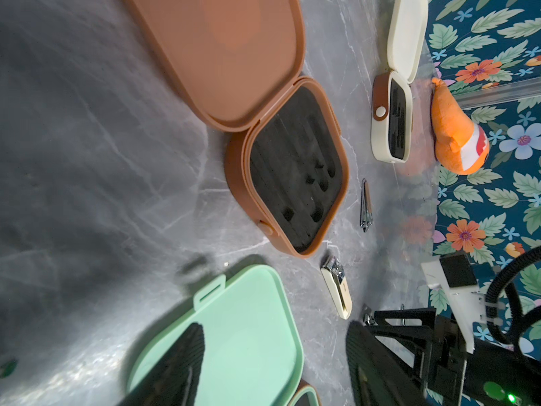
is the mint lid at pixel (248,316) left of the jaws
Yes
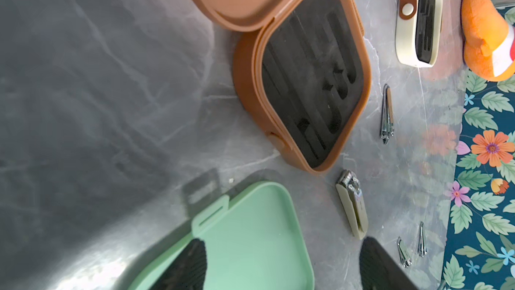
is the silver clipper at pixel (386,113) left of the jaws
No
